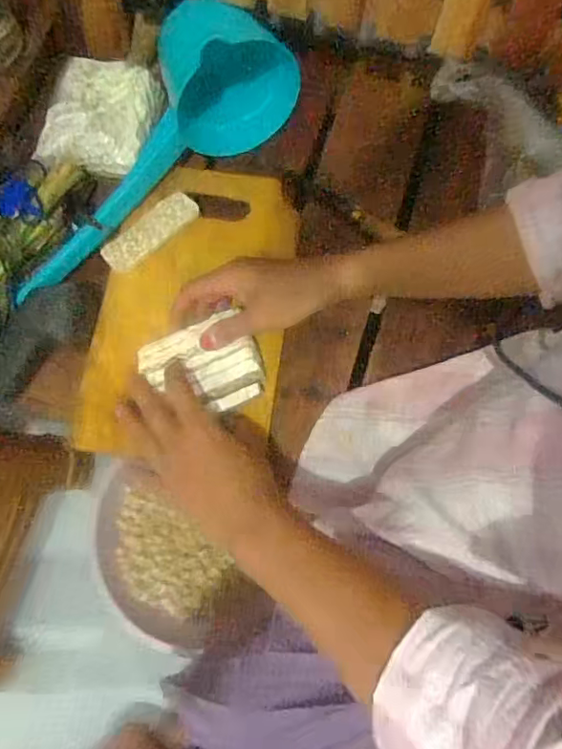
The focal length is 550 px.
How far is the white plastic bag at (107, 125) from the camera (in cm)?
56.9
